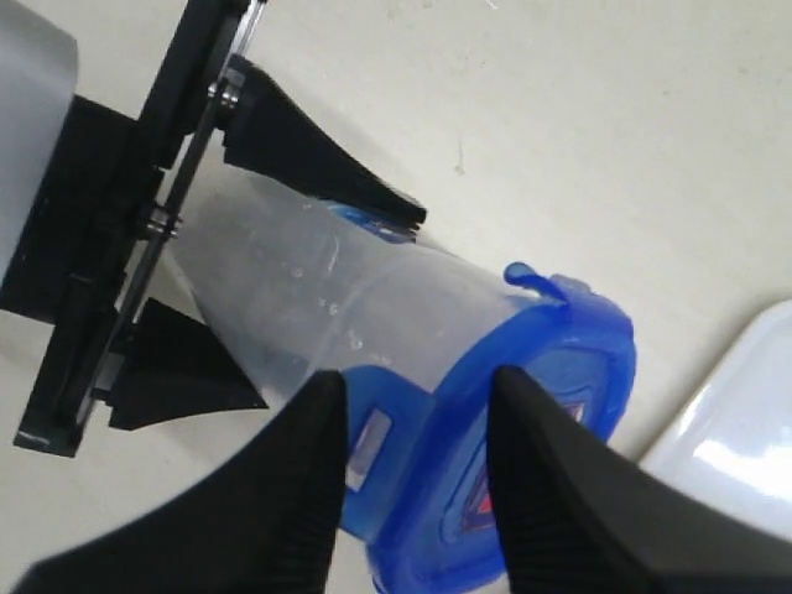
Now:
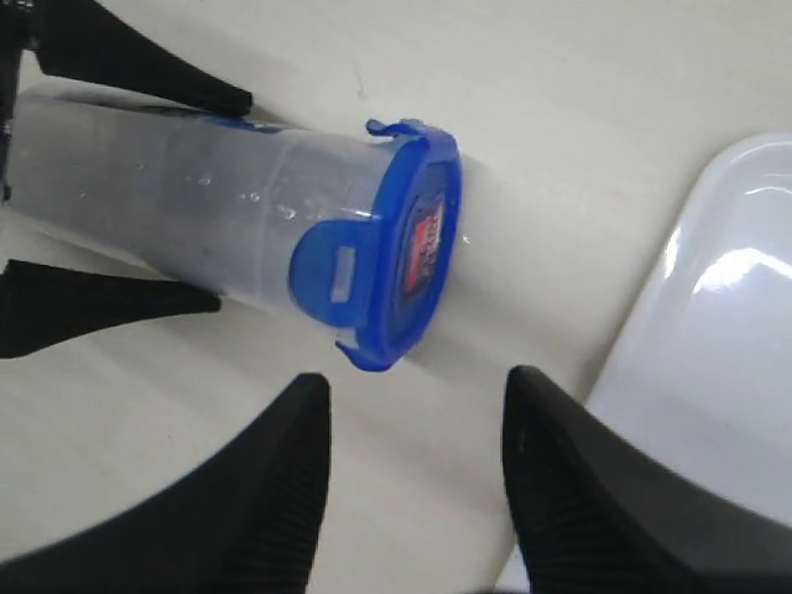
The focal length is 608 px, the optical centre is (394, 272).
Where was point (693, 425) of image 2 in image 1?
hidden
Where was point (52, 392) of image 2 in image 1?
hidden
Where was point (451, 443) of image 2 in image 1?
hidden
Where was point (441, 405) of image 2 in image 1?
hidden
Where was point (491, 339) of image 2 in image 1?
hidden
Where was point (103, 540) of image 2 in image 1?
on the gripper
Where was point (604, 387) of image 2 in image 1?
hidden
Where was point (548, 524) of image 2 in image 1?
on the gripper
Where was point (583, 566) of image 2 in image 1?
on the gripper
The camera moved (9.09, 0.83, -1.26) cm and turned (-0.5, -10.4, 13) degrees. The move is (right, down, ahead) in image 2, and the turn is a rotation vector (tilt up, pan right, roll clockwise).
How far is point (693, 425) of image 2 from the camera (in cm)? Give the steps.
Match in image 1: hidden, so can't triangulate
Depth by eye ≈ 25.1 cm
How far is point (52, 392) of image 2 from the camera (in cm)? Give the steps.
Match in image 1: hidden, so can't triangulate
Depth by eye ≈ 31.6 cm
